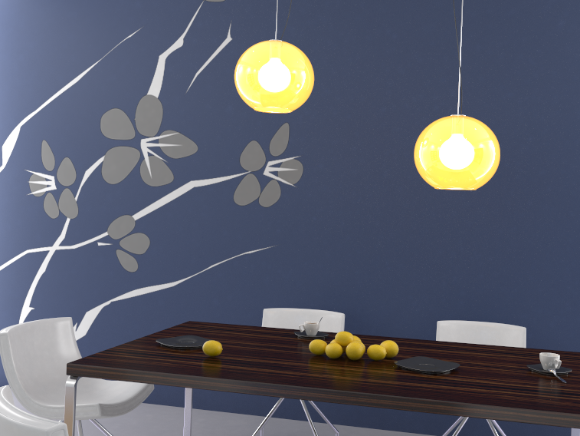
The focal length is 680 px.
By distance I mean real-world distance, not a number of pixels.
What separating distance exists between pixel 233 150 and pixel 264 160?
0.79 ft

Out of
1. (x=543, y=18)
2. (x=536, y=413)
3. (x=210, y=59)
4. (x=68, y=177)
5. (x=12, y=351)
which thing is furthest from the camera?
(x=68, y=177)

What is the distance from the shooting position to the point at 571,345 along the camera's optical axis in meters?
4.12

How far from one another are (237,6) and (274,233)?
62.9 inches

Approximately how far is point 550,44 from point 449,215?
124cm

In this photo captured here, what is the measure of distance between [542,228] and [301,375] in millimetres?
2255

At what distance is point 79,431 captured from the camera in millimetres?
3295

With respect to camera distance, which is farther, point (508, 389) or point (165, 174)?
point (165, 174)

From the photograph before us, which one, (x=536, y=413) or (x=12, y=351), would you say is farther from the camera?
(x=12, y=351)

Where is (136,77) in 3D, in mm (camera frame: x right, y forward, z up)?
(-1100, 4944, 1007)

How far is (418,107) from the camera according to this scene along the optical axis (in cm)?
438

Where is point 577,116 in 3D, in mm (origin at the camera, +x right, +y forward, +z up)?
(1776, 4104, 628)

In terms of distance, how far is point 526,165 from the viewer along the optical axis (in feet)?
13.7

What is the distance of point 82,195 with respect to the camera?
5064mm

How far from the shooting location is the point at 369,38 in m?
4.47

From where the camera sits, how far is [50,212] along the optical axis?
5.14m

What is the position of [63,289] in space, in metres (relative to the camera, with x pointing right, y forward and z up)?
(-1.66, 5.11, -0.52)

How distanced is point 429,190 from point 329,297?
0.97 metres

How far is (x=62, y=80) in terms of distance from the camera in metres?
5.11

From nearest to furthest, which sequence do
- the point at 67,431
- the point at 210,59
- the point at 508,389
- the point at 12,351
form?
1. the point at 67,431
2. the point at 508,389
3. the point at 12,351
4. the point at 210,59

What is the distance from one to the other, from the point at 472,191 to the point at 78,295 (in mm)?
2915

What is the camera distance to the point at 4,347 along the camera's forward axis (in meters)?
3.21

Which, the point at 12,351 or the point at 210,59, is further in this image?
the point at 210,59
